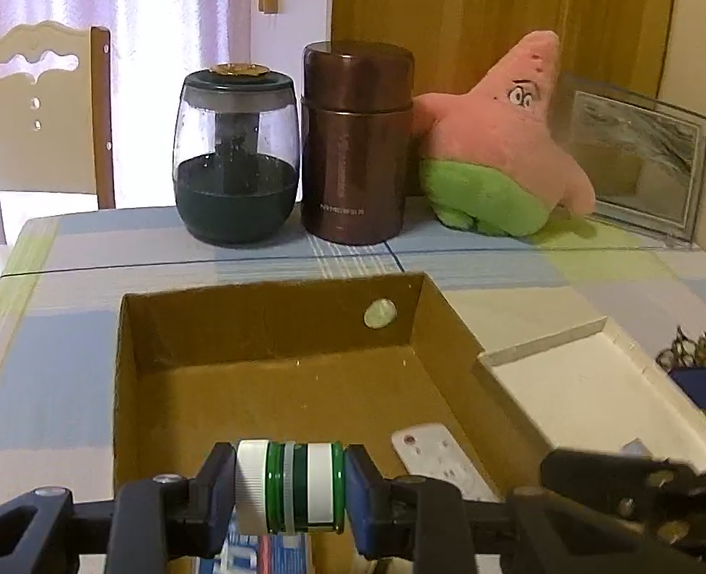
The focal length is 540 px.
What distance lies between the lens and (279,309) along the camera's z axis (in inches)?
14.37

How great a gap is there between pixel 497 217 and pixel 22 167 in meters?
1.049

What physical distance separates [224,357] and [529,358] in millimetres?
227

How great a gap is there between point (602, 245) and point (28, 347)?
0.611 metres

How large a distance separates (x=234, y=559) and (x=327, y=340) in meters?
0.196

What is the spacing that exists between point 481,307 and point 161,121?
1139mm

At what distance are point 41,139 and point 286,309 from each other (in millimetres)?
971

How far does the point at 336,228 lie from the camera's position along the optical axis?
1.775ft

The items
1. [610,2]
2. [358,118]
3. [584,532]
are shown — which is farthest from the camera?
[610,2]

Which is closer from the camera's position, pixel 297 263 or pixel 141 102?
pixel 297 263

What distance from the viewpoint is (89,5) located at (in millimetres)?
1100

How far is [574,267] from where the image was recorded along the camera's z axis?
0.550 meters

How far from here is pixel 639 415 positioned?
0.195 m

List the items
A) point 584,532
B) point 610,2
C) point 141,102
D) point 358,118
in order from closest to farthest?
point 584,532 < point 358,118 < point 610,2 < point 141,102

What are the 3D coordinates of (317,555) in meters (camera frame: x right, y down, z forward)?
(-0.016, 0.137, 0.252)

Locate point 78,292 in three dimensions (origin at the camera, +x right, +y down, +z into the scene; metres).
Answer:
(-0.238, 0.002, 0.428)

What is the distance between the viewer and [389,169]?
52.7 cm

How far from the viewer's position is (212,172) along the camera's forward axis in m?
0.491

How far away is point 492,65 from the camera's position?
1.971 feet

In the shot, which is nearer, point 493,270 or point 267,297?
point 267,297

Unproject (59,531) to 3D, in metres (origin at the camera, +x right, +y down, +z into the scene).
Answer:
(-0.049, 0.041, 0.075)

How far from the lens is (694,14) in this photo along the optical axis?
579 mm

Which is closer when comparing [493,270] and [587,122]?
[493,270]
